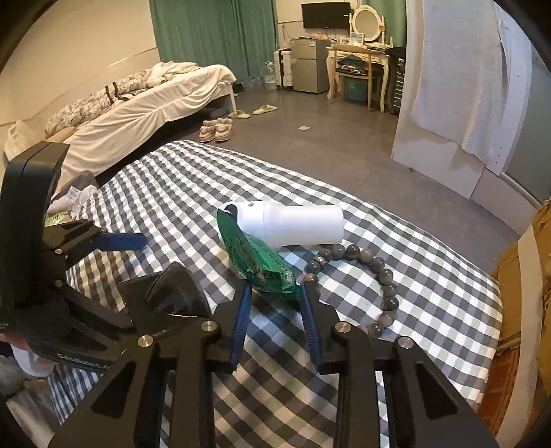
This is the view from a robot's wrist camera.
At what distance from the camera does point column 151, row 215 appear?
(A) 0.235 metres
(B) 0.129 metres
(A)
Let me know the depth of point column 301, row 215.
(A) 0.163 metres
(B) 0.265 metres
(A)
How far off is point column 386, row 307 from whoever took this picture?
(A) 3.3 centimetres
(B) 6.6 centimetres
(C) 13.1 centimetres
(C)
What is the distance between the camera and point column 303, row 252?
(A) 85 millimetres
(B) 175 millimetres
(B)
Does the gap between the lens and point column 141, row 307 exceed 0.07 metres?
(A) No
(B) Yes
(B)
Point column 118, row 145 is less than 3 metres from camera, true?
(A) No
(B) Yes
(B)
